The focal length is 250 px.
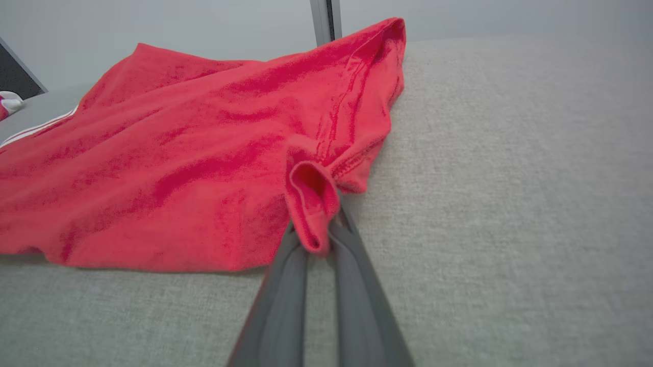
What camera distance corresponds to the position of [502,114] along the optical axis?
0.181m

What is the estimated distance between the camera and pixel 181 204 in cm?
14.8

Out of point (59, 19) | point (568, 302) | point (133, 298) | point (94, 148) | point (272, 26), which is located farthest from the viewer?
point (59, 19)

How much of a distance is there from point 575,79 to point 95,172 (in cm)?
39.2

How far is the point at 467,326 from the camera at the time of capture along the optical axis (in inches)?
3.89

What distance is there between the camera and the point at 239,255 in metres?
0.126

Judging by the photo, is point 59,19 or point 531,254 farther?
point 59,19

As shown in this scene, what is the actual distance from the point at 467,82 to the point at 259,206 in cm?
20.7

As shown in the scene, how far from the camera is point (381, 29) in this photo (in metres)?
0.246

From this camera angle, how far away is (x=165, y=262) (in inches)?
5.14

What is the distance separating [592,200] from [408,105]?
12.7 cm

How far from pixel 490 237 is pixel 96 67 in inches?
41.77

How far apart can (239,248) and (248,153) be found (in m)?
0.066

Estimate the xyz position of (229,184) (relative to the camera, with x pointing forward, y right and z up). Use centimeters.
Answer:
(15.5, -6.0, -0.2)

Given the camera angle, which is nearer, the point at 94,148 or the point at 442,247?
the point at 442,247

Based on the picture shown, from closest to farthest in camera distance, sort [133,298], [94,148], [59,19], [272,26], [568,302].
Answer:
[568,302] → [133,298] → [94,148] → [272,26] → [59,19]

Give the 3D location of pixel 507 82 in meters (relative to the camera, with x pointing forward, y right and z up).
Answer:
(0.211, 0.158, 0.086)

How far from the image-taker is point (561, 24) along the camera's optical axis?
1.622 feet

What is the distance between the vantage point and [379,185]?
14.8 cm

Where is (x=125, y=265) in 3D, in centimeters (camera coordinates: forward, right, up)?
(13.4, -11.1, -4.7)

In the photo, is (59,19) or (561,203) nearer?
(561,203)

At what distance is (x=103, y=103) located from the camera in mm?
249

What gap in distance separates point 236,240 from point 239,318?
0.122ft
